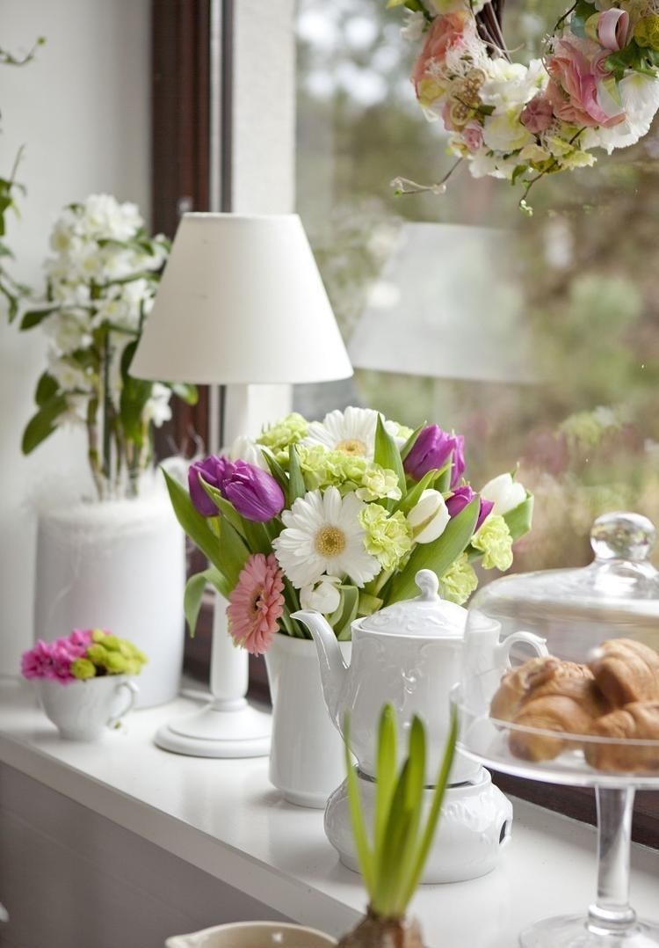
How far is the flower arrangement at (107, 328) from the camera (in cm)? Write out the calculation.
Endpoints: (105, 193), (109, 499)
Actual span ≈ 35.8 cm
Span in the image = √((109 − 105)² + (499 − 193)²) = 306 px
Focal length ≈ 2380 px
Distance = focal length × actual span ÷ span in the image = 2380 × 35.8 ÷ 306 = 278.4 cm
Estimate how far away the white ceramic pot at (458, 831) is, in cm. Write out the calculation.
Endpoints: (323, 828), (513, 819)
Actual span ≈ 17.8 cm
Span in the image = √((513 − 323)² + (828 − 819)²) = 190 px
Distance = focal length × actual span ÷ span in the image = 2380 × 17.8 ÷ 190 = 223.0 cm
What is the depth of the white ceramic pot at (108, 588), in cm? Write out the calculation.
Endpoints: (140, 495), (140, 709)
Actual span ≈ 24.4 cm
Span in the image = 709 − 495 = 214 px
Distance = focal length × actual span ÷ span in the image = 2380 × 24.4 ÷ 214 = 271.4 cm
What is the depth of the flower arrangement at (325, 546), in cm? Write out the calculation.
Endpoints: (186, 585), (530, 523)
Actual span ≈ 34.4 cm
Span in the image = √((530 − 186)² + (585 − 523)²) = 350 px
Distance = focal length × actual span ÷ span in the image = 2380 × 34.4 ÷ 350 = 233.9 cm
